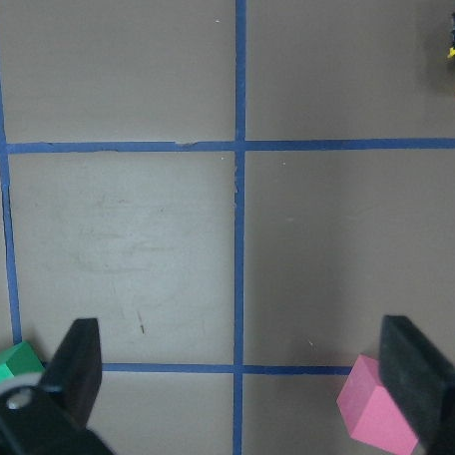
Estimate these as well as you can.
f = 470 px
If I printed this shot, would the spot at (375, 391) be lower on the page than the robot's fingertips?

Yep.

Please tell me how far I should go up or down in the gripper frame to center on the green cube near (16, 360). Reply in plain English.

The up/down move of the end effector in its own frame that lines it up with the green cube near (16, 360) is 17.8 centimeters down.

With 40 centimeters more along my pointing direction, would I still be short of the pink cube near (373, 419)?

Nope

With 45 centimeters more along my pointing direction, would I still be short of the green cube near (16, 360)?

Nope

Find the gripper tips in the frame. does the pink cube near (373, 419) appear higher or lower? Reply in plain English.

In the frame, the pink cube near (373, 419) appears lower than the gripper tips.

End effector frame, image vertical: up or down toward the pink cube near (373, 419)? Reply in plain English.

To point right at the pink cube near (373, 419), the image-frame shift for the gripper is down.

